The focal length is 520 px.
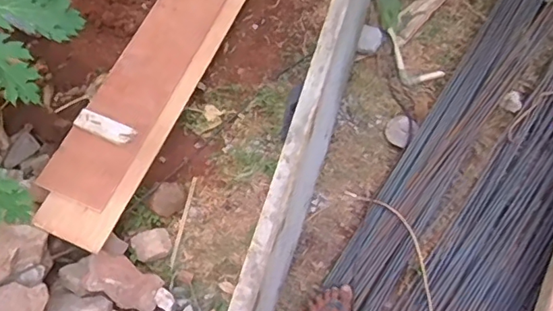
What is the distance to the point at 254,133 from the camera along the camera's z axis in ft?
5.185

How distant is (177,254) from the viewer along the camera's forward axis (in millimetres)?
1444

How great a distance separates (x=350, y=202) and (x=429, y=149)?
0.873 ft

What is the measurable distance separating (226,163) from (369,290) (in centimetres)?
54.3

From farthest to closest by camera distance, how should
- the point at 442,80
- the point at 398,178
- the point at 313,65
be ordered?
the point at 442,80
the point at 398,178
the point at 313,65

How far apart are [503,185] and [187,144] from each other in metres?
0.891

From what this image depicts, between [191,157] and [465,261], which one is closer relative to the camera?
[465,261]

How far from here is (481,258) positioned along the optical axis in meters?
1.386

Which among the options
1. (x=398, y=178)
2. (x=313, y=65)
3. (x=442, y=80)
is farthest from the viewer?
(x=442, y=80)

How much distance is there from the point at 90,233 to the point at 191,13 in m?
0.760

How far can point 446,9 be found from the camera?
5.562 ft

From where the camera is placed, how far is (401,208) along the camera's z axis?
1420 millimetres

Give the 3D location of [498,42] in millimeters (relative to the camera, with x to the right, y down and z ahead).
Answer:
(640, -324, 1556)

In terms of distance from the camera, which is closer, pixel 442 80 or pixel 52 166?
pixel 52 166

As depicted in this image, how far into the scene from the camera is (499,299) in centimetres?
135.0

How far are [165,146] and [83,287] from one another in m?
0.463

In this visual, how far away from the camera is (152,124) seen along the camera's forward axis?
1408mm

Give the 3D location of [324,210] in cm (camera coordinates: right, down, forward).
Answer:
(13.4, 15.6, 146.7)

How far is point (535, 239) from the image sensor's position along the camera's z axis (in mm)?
1394

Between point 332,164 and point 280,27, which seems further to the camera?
point 280,27

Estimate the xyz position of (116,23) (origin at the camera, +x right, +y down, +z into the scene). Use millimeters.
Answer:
(-525, -430, 1700)

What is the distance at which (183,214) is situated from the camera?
1495 millimetres

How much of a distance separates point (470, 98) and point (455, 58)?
0.578 ft
